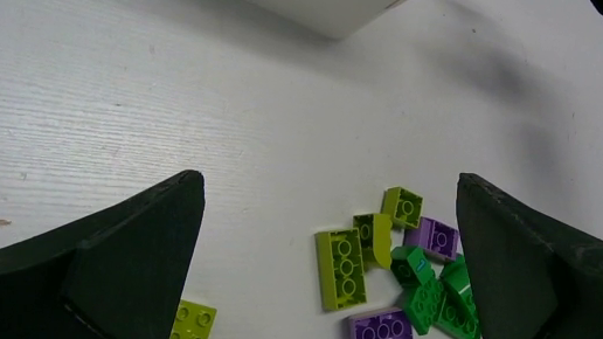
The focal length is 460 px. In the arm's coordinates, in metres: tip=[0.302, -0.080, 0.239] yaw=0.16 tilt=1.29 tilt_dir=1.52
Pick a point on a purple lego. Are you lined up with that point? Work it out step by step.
Purple lego: pixel (382, 330)
Where the gripper would land if it went straight down: (149, 239)
Gap right in the image ≈ 0.199 m
Gap up in the image ≈ -0.065 m
Image right, in the arm's axes = (cos(yaw), sin(yaw)) = (cos(0.16), sin(0.16)) = (0.987, 0.159)
Image up, in the arm's axes = (-sin(yaw), cos(yaw)) = (-0.159, 0.987)
Move = gap right × image right + gap up × image up = 0.199 × (0.987, 0.159) + (-0.065) × (-0.159, 0.987) = (0.207, -0.033) m
Goal = tip + move = (0.302, -0.080) + (0.207, -0.033) = (0.509, -0.113) m
Length of the move = √(0.207² + (-0.033)²) = 0.210 m
Lined up (within 0.02 m)? 0.210 ≥ 0.02, so no
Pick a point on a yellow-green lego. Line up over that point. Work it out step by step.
Yellow-green lego: pixel (338, 248)
Where the gripper would land if it went straight down: (149, 239)
Gap right in the image ≈ 0.147 m
Gap up in the image ≈ 0.001 m
Image right, in the arm's axes = (cos(yaw), sin(yaw)) = (cos(0.16), sin(0.16)) = (0.987, 0.159)
Image up, in the arm's axes = (-sin(yaw), cos(yaw)) = (-0.159, 0.987)
Move = gap right × image right + gap up × image up = 0.147 × (0.987, 0.159) + 0.001 × (-0.159, 0.987) = (0.145, 0.024) m
Goal = tip + move = (0.302, -0.080) + (0.145, 0.024) = (0.447, -0.056) m
Length of the move = √(0.145² + 0.024²) = 0.147 m
Lined up to begin with (within 0.02 m)? 0.147 ≥ 0.02, so no
